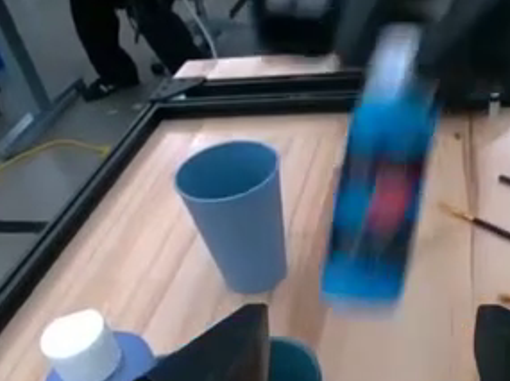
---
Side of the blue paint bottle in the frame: right.
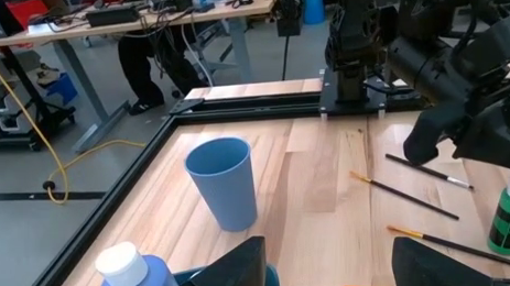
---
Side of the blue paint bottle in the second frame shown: left.
